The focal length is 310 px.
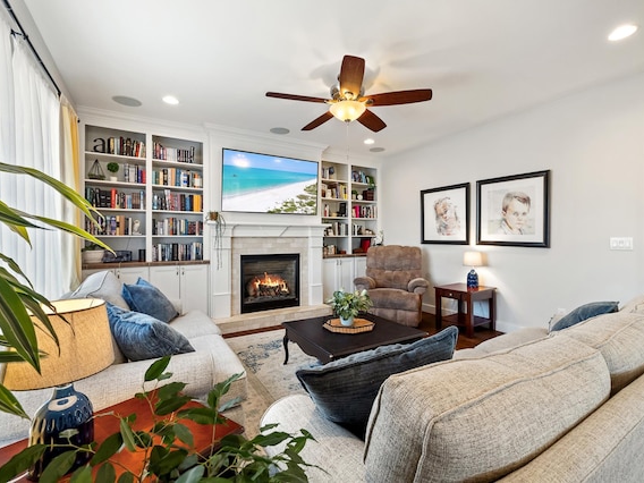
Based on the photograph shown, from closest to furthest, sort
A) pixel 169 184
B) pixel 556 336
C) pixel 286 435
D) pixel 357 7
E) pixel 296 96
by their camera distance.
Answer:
pixel 286 435, pixel 556 336, pixel 357 7, pixel 296 96, pixel 169 184

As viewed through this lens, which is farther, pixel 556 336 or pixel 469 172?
pixel 469 172

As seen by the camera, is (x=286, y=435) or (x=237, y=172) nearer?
(x=286, y=435)

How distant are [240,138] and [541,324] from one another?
428cm

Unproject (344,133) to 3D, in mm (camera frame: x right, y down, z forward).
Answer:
(305, -1467, 4249)

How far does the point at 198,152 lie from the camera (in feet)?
14.4

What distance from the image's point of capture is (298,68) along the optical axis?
2.66 meters

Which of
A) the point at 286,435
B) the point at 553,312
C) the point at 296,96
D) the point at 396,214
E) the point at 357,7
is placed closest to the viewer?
the point at 286,435

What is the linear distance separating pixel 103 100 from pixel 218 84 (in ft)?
4.48

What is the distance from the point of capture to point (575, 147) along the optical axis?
3114 millimetres

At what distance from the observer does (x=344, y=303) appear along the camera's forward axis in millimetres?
2636

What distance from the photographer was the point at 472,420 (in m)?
0.55

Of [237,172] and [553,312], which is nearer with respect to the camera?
[553,312]

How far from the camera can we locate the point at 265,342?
3.54m

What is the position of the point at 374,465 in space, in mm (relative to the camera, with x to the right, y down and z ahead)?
(109, 461, 645)

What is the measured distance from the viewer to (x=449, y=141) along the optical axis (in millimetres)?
4369

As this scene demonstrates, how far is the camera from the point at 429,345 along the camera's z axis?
1.03m

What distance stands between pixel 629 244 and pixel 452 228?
1.86 metres

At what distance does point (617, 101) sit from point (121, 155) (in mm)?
5190

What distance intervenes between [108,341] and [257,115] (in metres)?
3.21

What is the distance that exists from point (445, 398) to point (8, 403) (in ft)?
2.18

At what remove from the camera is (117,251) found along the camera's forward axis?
3.94 metres

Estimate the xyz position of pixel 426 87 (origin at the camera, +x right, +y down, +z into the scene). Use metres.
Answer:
(1.00, -1.46, 2.95)
